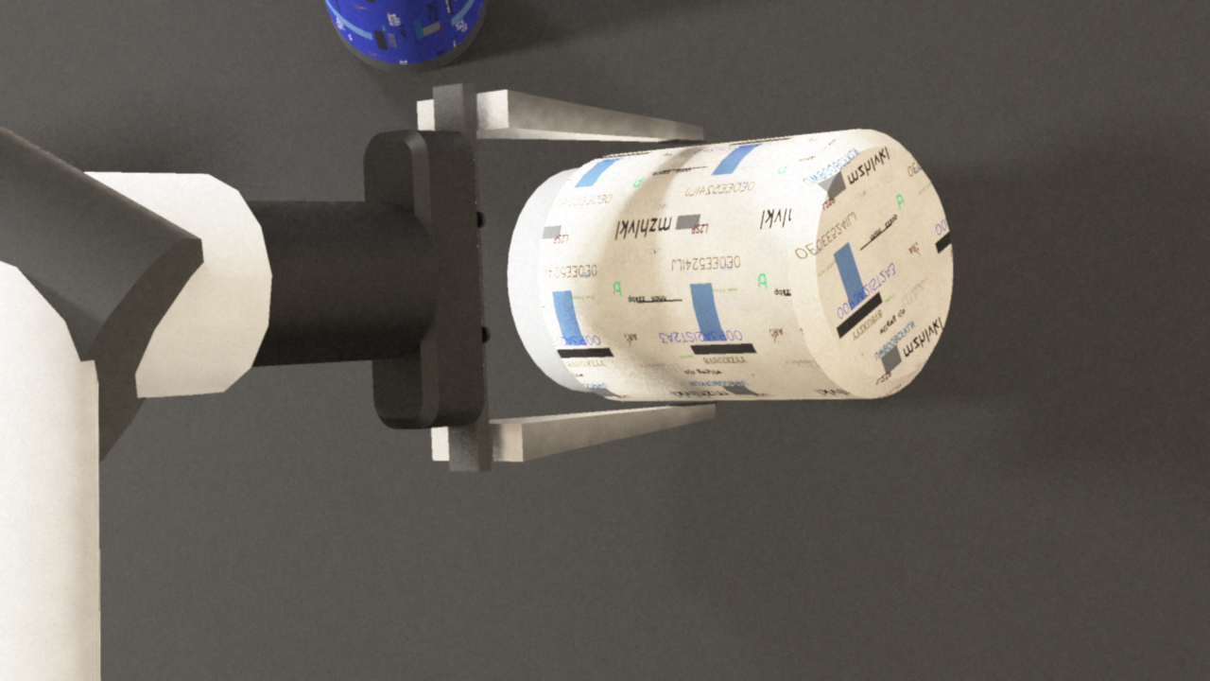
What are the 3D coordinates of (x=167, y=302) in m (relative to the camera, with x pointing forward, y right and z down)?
(0.607, -0.109, -0.010)

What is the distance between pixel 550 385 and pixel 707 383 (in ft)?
0.49

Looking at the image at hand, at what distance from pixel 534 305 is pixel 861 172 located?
128mm

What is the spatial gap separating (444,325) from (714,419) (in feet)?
0.82

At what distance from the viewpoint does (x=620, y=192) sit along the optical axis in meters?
0.81

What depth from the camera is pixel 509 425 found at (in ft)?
2.36

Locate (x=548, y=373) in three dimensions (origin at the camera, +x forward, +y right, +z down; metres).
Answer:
(0.844, -0.020, 0.011)

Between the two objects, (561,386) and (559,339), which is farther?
(561,386)

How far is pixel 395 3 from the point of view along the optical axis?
0.87 m

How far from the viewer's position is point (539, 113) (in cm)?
73.2

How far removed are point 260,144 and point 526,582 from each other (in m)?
0.20

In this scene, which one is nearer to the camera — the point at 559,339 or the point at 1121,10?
the point at 559,339

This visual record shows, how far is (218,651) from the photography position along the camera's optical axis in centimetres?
91.6

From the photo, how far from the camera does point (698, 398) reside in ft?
2.68

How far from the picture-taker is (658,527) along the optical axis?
0.93 meters

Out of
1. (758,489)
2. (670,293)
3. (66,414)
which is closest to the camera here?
(66,414)

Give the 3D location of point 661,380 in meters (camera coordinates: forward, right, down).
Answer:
(0.807, 0.019, 0.013)

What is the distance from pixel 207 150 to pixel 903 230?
30.5 centimetres

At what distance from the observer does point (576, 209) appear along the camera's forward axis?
81.5 cm

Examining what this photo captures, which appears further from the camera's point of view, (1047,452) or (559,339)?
(1047,452)

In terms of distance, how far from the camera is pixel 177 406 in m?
0.93

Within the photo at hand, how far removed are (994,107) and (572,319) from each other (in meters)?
0.23

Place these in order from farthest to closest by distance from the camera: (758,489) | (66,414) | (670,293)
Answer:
(758,489) > (670,293) > (66,414)
